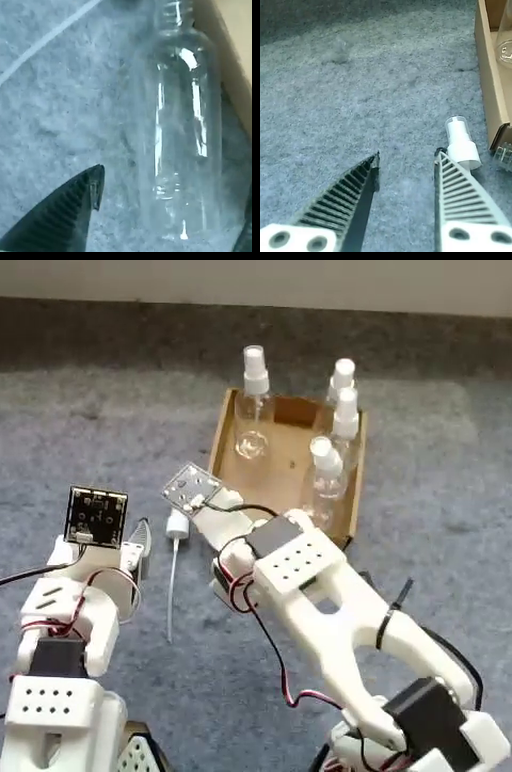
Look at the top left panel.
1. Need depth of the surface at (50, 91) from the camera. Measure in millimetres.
153 mm
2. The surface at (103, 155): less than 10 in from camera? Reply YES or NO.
YES
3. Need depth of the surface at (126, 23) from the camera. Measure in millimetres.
146 mm
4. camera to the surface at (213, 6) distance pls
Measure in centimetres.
10.9 cm
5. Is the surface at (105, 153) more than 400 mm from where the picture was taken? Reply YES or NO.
NO
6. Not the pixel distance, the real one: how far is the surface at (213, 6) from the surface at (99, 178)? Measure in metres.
0.083 m
